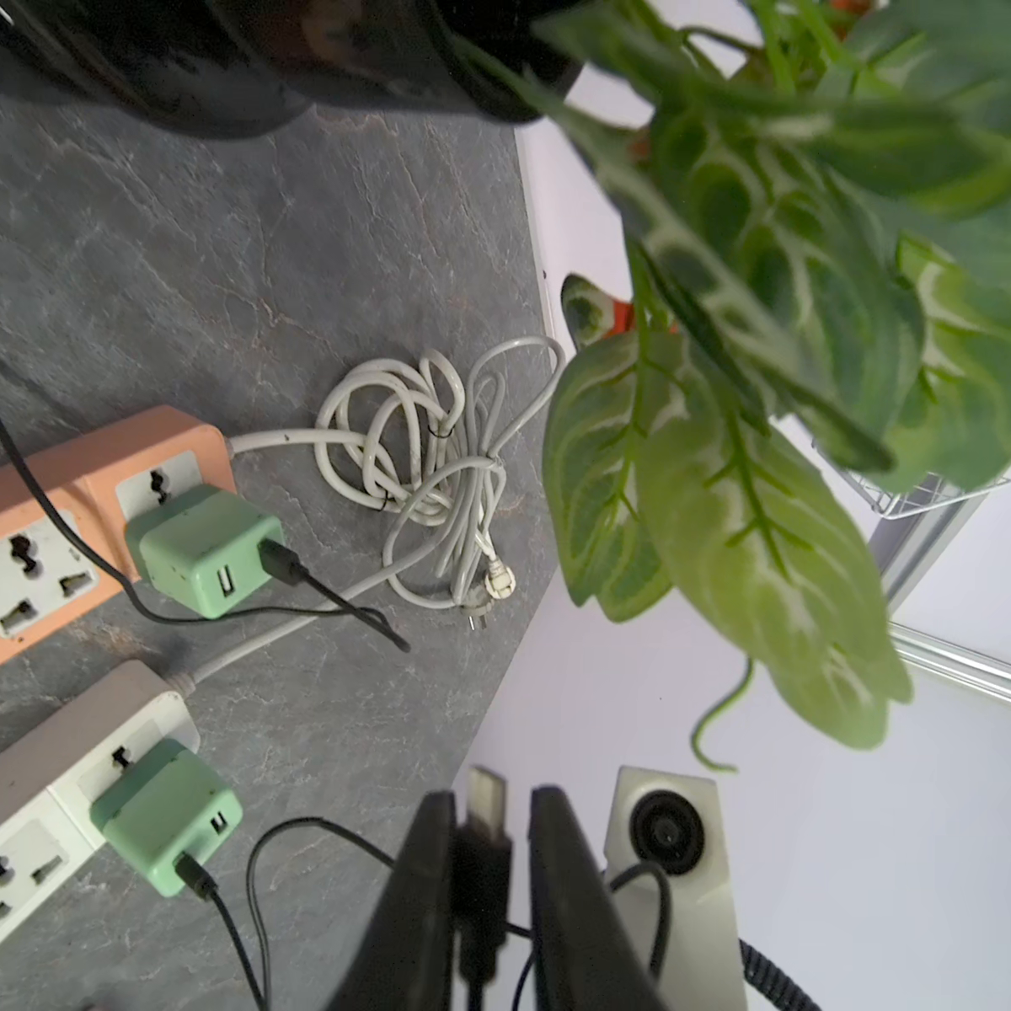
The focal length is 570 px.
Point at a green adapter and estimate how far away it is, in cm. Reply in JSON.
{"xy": [166, 814], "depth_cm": 23.6}
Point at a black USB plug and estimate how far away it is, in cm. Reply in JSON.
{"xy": [484, 848], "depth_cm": 7.7}
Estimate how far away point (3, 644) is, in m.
0.195
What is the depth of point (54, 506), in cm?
18.5
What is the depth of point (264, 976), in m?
0.444
